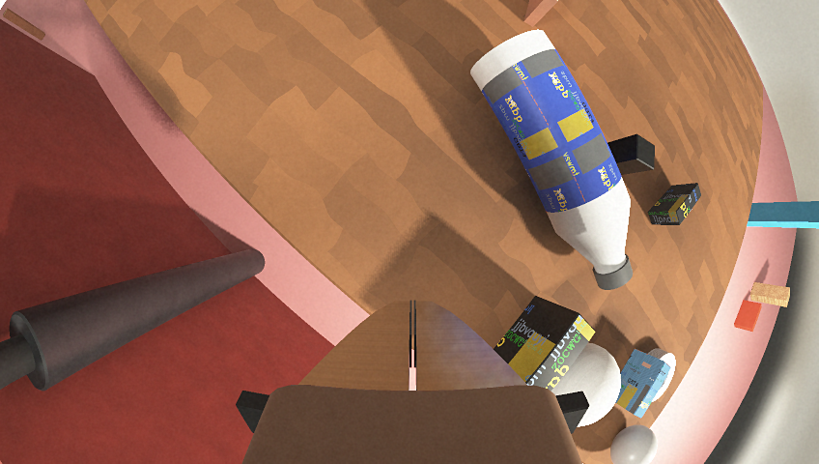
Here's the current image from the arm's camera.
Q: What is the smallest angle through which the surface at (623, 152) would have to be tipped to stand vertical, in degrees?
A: 0
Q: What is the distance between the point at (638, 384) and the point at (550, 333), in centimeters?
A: 15.4
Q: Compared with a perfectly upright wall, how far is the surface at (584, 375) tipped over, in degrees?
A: 38
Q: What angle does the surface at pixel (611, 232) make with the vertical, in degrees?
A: 57
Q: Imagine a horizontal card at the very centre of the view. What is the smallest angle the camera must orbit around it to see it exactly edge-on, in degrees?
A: 81
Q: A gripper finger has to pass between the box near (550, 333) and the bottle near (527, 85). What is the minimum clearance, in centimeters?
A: 3.3
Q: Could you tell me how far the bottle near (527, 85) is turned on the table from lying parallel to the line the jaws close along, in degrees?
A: 60
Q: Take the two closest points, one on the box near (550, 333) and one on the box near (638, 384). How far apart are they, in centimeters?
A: 12.8
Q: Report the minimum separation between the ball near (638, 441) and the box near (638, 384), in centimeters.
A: 4.2
